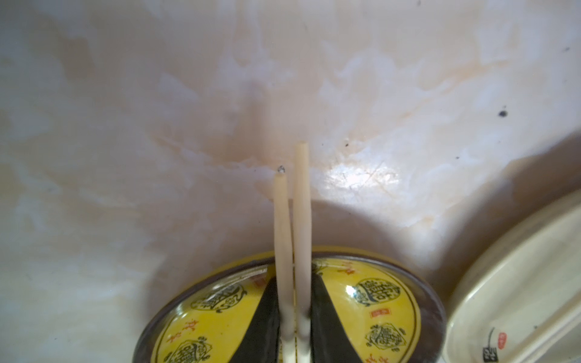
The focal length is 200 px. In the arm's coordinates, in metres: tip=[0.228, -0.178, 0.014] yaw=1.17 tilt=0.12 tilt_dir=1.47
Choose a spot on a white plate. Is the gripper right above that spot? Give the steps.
White plate: pixel (523, 279)
Where the gripper would land: (292, 288)
Offset right in the picture ≈ 0.136 m
Offset up in the picture ≈ -0.017 m, after correcting for the viewing angle (in raw pixels, the point is above the landing spot)
Picture right, in the arm's axes = (cos(yaw), sin(yaw)) = (cos(1.17), sin(1.17)) = (0.390, 0.921)
Picture up, in the arm's axes = (-sin(yaw), cos(yaw)) = (-0.921, 0.390)
Move = offset right × picture right + offset up × picture up = 0.136 × (0.390, 0.921) + (-0.017) × (-0.921, 0.390) = (0.069, 0.119) m
Target = tip + move = (0.228, -0.178) + (0.069, 0.119) = (0.297, -0.059) m
Length of the move = √(0.069² + 0.119²) = 0.138 m
Lined up (within 0.02 m)? 0.138 ≥ 0.02, so no
